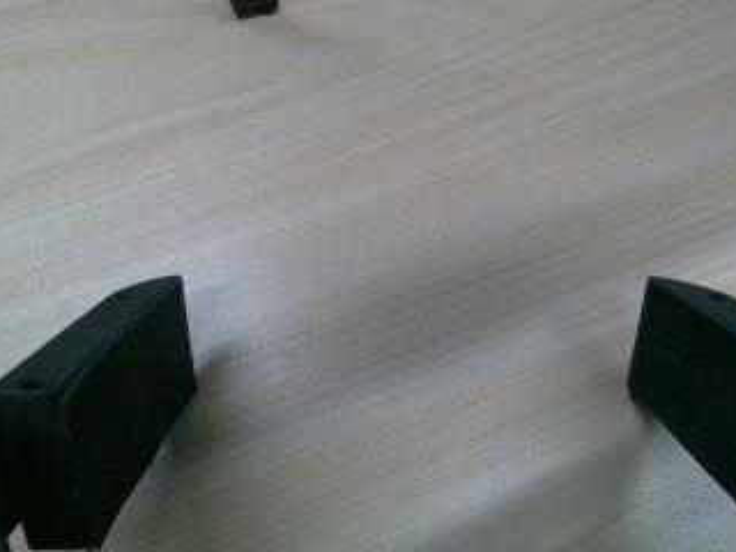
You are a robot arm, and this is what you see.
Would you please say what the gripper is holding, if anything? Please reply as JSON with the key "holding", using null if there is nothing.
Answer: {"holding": null}
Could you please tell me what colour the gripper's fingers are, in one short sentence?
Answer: The gripper's fingers are black.
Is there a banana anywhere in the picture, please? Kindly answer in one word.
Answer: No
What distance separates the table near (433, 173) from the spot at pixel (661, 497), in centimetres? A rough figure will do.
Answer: 10 centimetres
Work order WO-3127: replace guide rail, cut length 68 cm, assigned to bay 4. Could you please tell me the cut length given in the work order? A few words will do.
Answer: 68 cm
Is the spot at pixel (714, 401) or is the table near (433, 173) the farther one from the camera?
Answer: the table near (433, 173)
